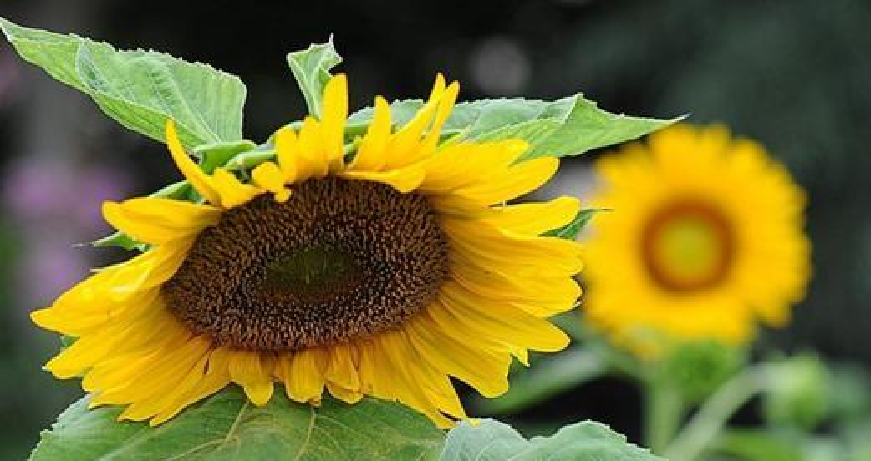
Distance of the yellow petal at (512, 248) relative to the yellow sunflower at (328, 271)?
=> The 3D distance between the yellow sunflower at (328, 271) and the yellow petal at (512, 248) comes to 80 mm.
Is distance camera to the yellow petal at (512, 248) smaller than 700 mm?
=> No
What distance separates the green leaf at (529, 124) from the dark brown disc at (313, 268)?
=> The actual distance between the green leaf at (529, 124) and the dark brown disc at (313, 268) is close to 118 mm.
distance from camera to the yellow sunflower at (328, 271)?
=> The distance between the lens and the yellow sunflower at (328, 271) is 1116 mm.
